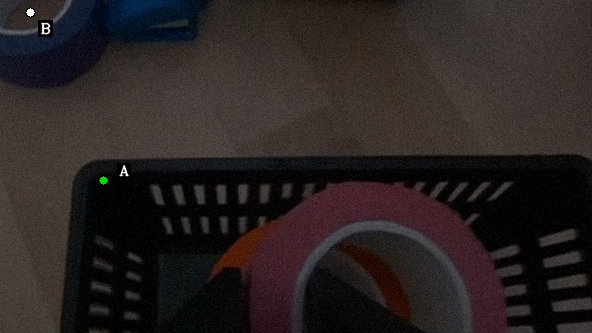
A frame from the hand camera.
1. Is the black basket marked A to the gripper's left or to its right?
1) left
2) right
1
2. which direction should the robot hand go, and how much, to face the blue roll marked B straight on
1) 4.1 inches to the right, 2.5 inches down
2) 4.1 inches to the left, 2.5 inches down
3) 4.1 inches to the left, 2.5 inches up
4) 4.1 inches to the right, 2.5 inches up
3
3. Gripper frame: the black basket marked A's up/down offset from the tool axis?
0.6 inches up
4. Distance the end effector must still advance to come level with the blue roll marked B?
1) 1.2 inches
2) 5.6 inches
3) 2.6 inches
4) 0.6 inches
2
